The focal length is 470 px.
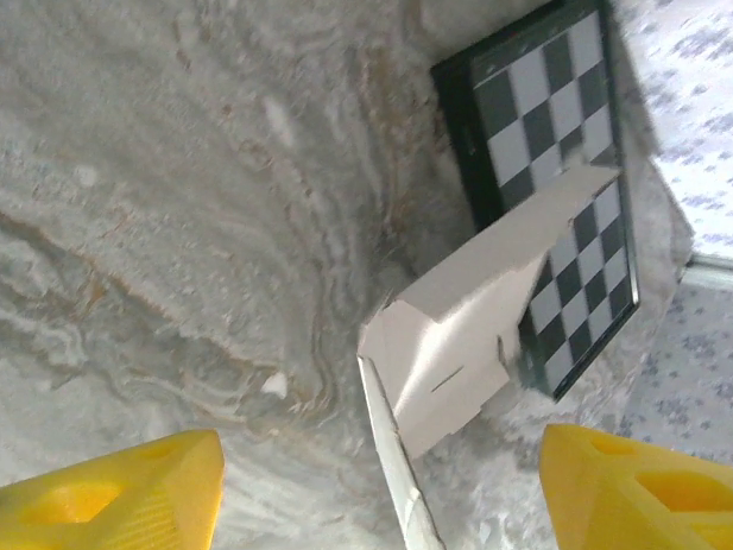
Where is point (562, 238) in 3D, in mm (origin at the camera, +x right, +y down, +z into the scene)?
(184, -34, 434)

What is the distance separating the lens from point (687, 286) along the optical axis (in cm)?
79.7

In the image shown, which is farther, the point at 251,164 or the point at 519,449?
the point at 519,449

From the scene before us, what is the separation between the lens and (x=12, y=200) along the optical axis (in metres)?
0.23

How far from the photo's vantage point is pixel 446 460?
0.47m

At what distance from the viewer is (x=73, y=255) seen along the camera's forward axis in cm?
24.5

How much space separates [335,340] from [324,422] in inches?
2.66

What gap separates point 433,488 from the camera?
0.47m

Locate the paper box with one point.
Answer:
(461, 334)

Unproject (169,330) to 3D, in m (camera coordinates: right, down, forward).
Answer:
(-0.119, 0.034, 0.283)

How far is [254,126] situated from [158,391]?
0.17 metres

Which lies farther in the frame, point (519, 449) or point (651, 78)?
point (519, 449)

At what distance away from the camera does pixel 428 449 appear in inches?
17.65

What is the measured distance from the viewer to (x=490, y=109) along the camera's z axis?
1.132ft

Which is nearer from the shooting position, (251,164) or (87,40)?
(87,40)

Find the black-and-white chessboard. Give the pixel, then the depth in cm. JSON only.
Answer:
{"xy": [556, 157], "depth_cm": 40.4}

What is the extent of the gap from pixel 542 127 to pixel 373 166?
0.500 feet

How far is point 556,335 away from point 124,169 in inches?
15.88

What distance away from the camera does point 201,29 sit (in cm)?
25.8
